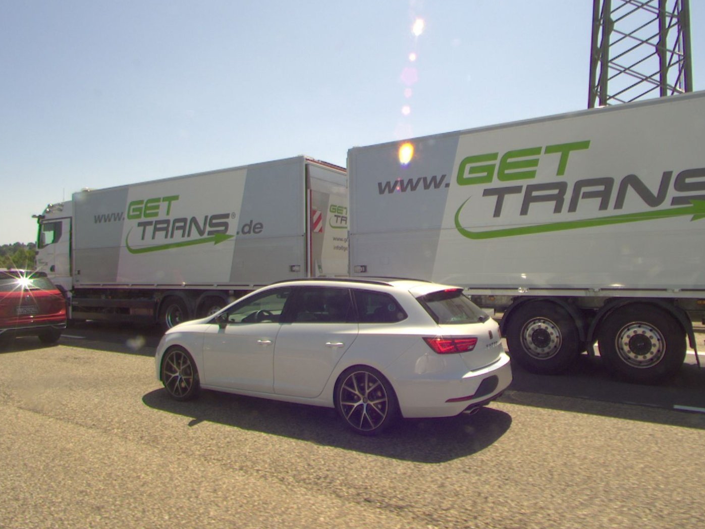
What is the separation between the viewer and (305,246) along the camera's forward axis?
9.52 meters

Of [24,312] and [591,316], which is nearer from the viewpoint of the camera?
[591,316]

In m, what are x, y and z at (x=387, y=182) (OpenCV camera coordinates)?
(0.61, -1.33, 8.38)

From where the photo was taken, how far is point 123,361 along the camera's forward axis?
8848 mm

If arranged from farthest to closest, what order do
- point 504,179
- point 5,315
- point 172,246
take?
point 172,246 → point 5,315 → point 504,179

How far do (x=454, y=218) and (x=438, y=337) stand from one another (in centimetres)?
383

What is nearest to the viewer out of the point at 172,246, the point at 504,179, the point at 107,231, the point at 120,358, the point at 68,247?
the point at 504,179

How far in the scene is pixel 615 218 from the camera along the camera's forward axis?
21.2 ft

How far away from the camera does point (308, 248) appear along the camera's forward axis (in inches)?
375

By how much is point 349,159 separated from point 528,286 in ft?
12.6

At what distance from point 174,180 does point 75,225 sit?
414cm

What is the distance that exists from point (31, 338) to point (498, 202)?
11.2m

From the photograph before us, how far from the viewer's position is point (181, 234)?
11440 mm

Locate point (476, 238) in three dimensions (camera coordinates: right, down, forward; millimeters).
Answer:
(1927, -386, 7575)

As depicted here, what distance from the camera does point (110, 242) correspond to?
518 inches

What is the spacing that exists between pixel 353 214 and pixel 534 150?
3.29m

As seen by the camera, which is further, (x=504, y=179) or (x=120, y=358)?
(x=120, y=358)

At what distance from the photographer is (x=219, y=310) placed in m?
5.80

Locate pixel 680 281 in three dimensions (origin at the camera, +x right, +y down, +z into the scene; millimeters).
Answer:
(4284, 219, 6199)

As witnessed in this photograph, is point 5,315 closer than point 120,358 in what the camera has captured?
No

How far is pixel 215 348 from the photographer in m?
5.66

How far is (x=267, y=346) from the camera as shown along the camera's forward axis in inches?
206

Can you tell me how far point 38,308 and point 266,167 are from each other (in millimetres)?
5549
